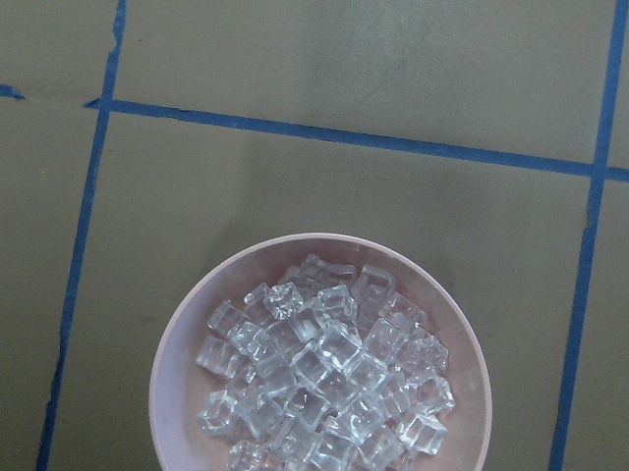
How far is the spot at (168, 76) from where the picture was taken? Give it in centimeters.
Close to 38.2 centimeters.
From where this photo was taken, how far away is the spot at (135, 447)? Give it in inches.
Depth: 14.6 inches.
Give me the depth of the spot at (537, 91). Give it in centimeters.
About 35.8 centimeters from the camera.
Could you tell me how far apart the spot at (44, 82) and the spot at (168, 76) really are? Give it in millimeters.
Looks like 110 millimeters.
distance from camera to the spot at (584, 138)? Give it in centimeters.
Approximately 35.4 centimeters.
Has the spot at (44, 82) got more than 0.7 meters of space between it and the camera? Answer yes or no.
no
